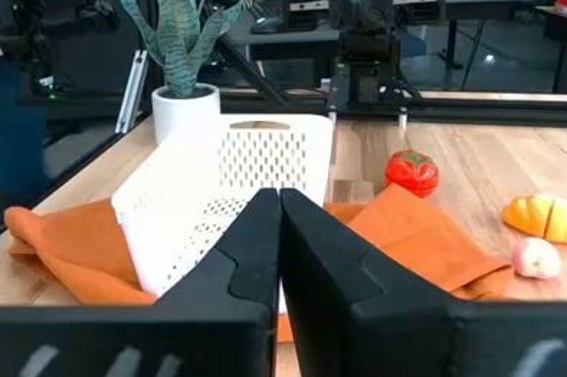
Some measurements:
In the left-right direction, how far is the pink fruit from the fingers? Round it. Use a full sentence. To be in line with the pink fruit, the fingertips should slide 9 inches right.
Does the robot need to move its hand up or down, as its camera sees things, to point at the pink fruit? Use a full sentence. In this camera frame, the fingers aim at the pink fruit once they move down.
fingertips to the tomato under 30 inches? yes
